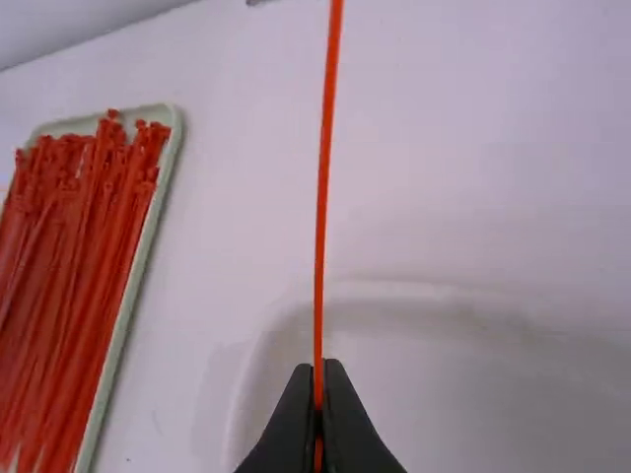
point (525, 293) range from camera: 7 inches.
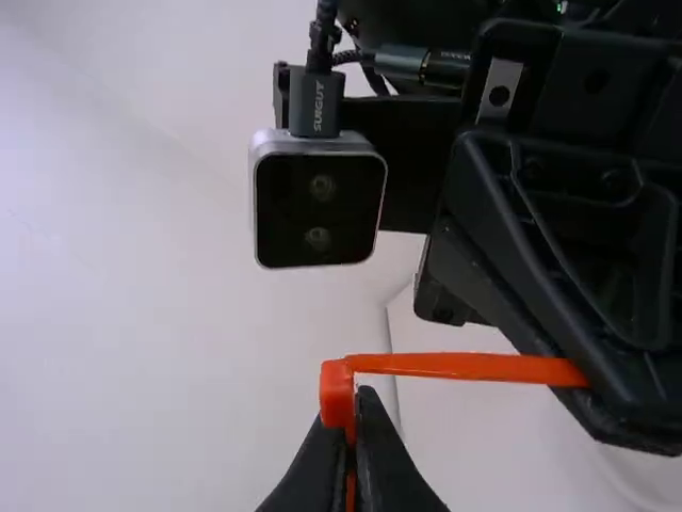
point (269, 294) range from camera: 30 inches.
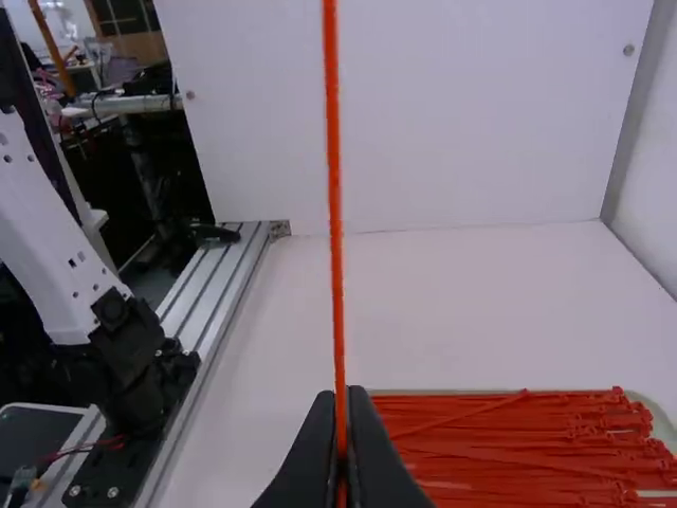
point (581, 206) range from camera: 31 inches.
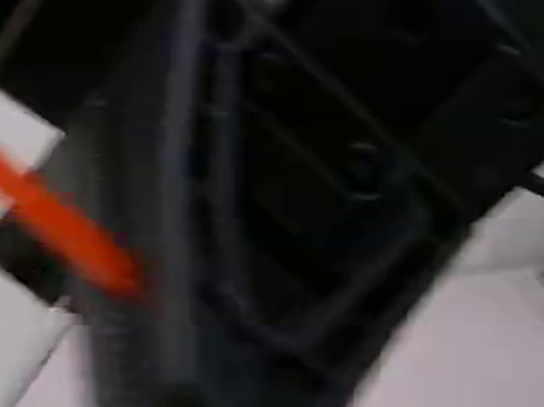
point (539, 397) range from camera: 24 inches.
